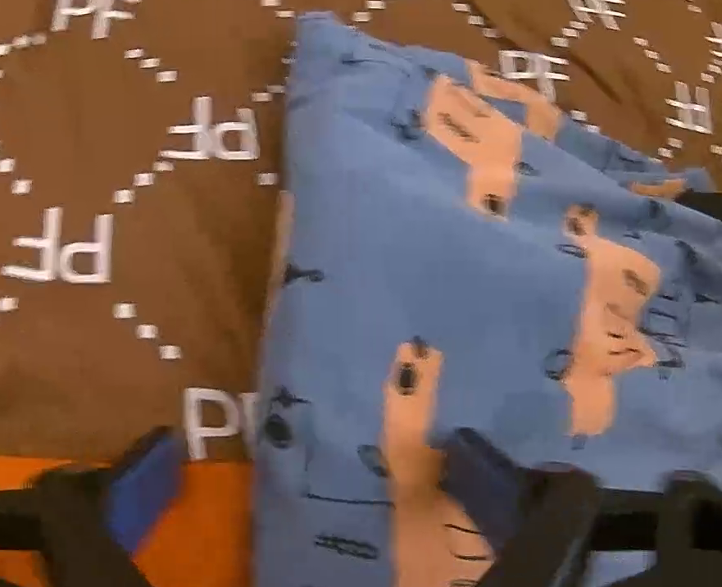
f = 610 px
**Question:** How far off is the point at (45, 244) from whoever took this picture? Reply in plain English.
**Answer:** That's 169 millimeters.

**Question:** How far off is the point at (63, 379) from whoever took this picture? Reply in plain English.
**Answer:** That's 156 millimeters.

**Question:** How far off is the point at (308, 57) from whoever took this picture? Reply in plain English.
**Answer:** That's 209 millimeters.

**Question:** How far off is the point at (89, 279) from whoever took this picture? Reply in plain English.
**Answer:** That's 173 millimeters.

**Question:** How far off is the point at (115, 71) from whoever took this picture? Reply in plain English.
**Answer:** That's 204 millimeters.

